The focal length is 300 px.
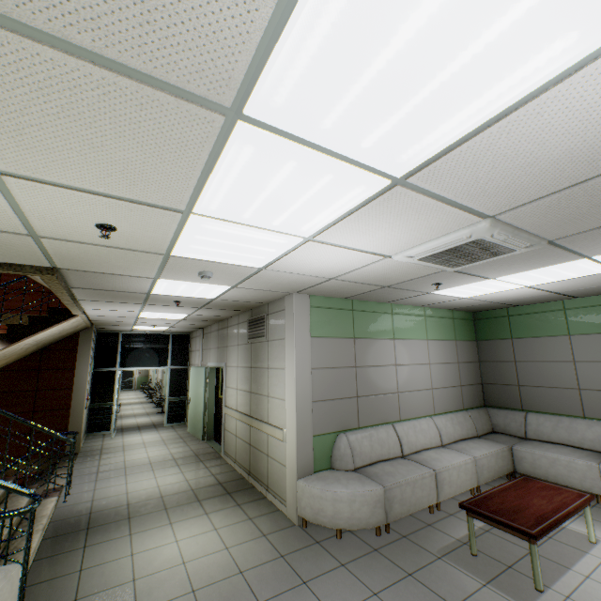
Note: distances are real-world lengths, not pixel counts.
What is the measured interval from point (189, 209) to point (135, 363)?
10077 mm

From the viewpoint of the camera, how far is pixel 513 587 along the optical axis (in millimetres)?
2982

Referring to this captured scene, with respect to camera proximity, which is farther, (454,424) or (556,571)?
(454,424)

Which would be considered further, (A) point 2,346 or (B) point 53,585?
(A) point 2,346

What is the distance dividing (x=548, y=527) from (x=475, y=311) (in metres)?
4.86

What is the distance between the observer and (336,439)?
467 cm

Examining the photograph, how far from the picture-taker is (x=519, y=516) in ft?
10.7

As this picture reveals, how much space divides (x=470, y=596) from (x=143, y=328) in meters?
9.54

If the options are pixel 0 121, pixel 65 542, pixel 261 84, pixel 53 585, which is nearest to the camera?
pixel 261 84

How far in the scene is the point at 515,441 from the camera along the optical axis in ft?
19.2

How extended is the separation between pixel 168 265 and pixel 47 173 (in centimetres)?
166

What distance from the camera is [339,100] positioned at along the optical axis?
1.21 metres

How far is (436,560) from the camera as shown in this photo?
134 inches

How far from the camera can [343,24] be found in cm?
94

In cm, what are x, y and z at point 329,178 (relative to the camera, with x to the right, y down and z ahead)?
(17, -70, 174)

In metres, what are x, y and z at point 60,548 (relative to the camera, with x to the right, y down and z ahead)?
(-2.98, 3.09, 3.74)

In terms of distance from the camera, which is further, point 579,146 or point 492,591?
point 492,591

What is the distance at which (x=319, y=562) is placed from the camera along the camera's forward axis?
134 inches

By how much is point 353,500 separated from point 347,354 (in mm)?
2098

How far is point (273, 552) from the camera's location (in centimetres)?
359

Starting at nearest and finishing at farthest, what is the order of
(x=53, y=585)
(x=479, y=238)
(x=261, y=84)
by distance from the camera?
(x=261, y=84) < (x=479, y=238) < (x=53, y=585)

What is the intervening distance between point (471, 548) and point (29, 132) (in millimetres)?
5286

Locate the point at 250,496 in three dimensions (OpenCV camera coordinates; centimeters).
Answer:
(-85, 330, 507)
